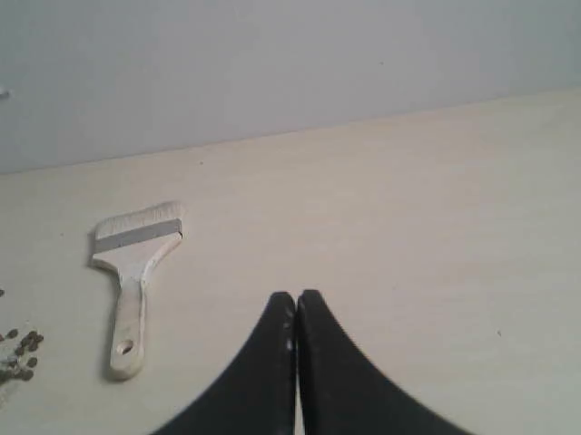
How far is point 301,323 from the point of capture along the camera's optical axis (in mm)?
97

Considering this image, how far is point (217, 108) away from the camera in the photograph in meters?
0.66

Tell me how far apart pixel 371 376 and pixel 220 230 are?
42.3cm

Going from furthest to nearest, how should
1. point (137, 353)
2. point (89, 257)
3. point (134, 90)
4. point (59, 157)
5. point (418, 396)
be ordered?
point (59, 157) → point (134, 90) → point (89, 257) → point (137, 353) → point (418, 396)

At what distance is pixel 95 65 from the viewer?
0.62 m

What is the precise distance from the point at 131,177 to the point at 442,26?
465 millimetres

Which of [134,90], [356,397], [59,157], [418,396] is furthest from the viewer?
[59,157]

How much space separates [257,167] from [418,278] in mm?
287

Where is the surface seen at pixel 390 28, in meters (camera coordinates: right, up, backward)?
(0.133, 0.223, -0.588)

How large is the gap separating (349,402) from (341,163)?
0.52 metres

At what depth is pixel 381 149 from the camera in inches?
23.18

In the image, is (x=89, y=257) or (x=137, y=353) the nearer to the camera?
(x=137, y=353)

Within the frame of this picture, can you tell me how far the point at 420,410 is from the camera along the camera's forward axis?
0.07 m

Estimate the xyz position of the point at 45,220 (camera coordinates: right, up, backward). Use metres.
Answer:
(-0.303, -0.027, -0.563)

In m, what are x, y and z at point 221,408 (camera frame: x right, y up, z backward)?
(-0.010, -0.032, -0.068)

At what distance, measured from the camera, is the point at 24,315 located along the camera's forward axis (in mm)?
421

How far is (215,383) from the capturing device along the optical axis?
0.250 ft

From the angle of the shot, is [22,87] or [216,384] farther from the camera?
[22,87]

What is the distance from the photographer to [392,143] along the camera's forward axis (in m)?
0.60

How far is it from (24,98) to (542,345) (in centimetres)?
69.4

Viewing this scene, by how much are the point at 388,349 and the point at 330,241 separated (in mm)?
137

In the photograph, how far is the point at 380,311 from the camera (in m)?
0.36

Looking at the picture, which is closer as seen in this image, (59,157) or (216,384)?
(216,384)
